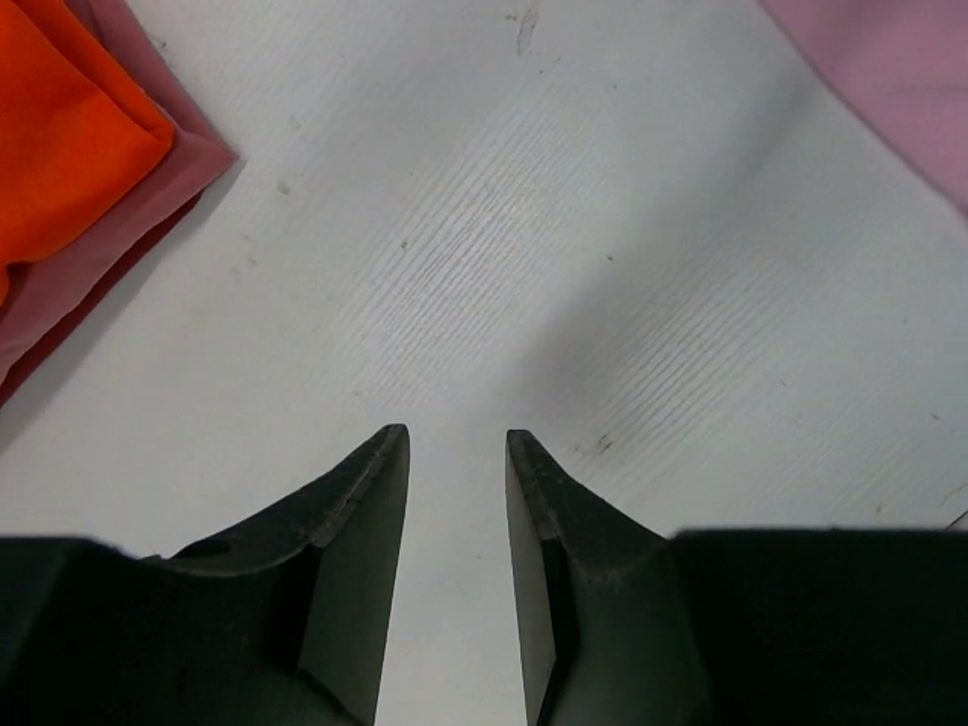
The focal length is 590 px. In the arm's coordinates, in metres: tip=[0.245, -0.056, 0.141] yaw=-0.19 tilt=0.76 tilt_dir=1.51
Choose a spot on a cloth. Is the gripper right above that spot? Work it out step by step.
Cloth: at (58, 283)
Going straight down, the gripper lands at: (500, 374)
Offset right in the image ≈ -0.183 m
Offset up in the image ≈ 0.041 m
Image right, in the arm's axes = (cos(yaw), sin(yaw)) = (cos(-0.19), sin(-0.19)) = (0.982, -0.189)
Image up, in the arm's axes = (-sin(yaw), cos(yaw)) = (0.189, 0.982)
Move = offset right * image right + offset up * image up = -0.183 * (0.982, -0.189) + 0.041 * (0.189, 0.982) = (-0.172, 0.075) m
Goal = tip + move = (0.245, -0.056) + (-0.172, 0.075) = (0.073, 0.019) m
Distance to move = sqrt((-0.172)^2 + 0.075^2) = 0.188 m
Lined up (within 0.02 m)? 0.188 >= 0.02, so no
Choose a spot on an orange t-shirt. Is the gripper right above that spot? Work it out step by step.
Orange t-shirt: at (82, 132)
Going straight down, the gripper lands at: (500, 374)
Offset right in the image ≈ -0.152 m
Offset up in the image ≈ 0.097 m
Image right, in the arm's axes = (cos(yaw), sin(yaw)) = (cos(-0.19), sin(-0.19)) = (0.982, -0.189)
Image up, in the arm's axes = (-sin(yaw), cos(yaw)) = (0.189, 0.982)
Move = offset right * image right + offset up * image up = -0.152 * (0.982, -0.189) + 0.097 * (0.189, 0.982) = (-0.131, 0.124) m
Goal = tip + move = (0.245, -0.056) + (-0.131, 0.124) = (0.114, 0.068) m
Distance to move = sqrt((-0.131)^2 + 0.124^2) = 0.180 m
Lined up (within 0.02 m)? 0.180 >= 0.02, so no
